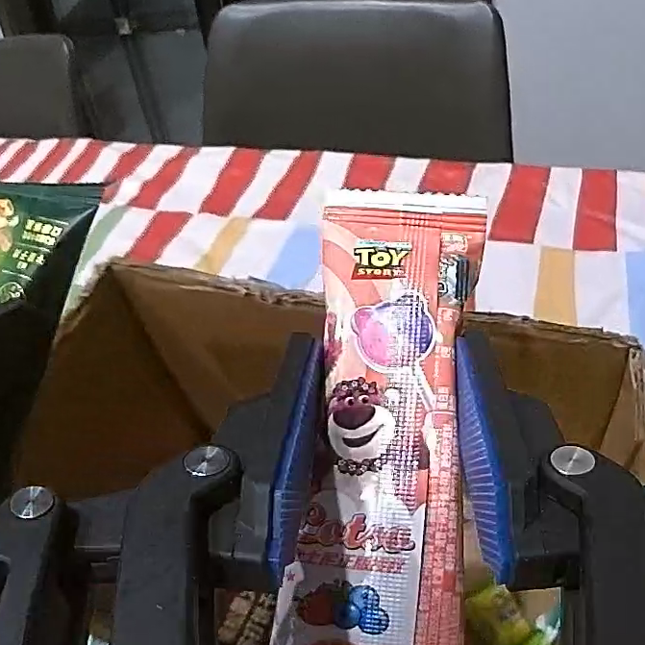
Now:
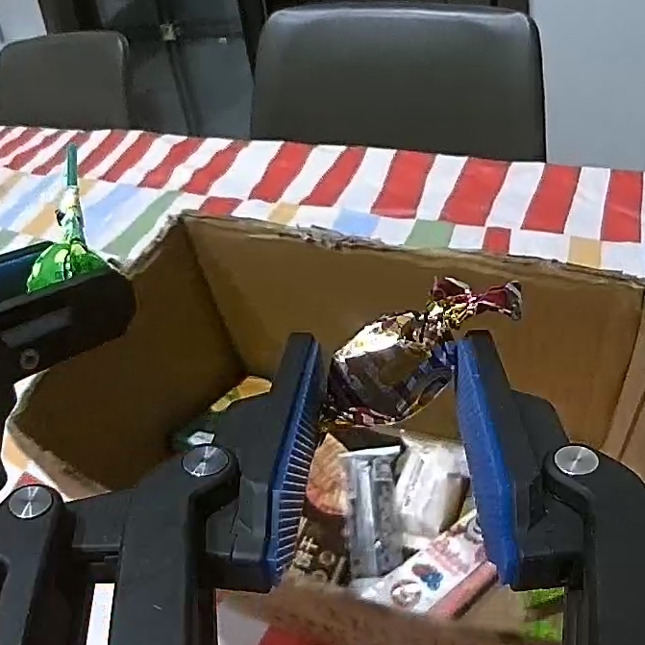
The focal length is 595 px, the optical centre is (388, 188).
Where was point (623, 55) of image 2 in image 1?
[590, 37]
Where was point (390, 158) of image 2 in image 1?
[347, 163]
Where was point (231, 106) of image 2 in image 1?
[189, 100]
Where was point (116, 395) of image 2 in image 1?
[56, 463]
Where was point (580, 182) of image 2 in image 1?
[549, 184]
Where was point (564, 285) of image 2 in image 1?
[543, 343]
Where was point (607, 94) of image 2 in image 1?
[574, 77]
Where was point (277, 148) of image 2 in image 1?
[228, 154]
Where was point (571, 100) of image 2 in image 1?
[537, 84]
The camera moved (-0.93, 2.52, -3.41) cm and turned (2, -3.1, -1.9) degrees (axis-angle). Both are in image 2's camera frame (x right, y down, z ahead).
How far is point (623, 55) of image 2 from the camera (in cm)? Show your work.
Same point in image 1: (590, 37)
Lens distortion: too large to triangulate
Depth ~ 122.6 cm
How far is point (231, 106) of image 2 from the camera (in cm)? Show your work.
Same point in image 1: (189, 100)
Lens distortion: too large to triangulate
Depth ~ 188.2 cm
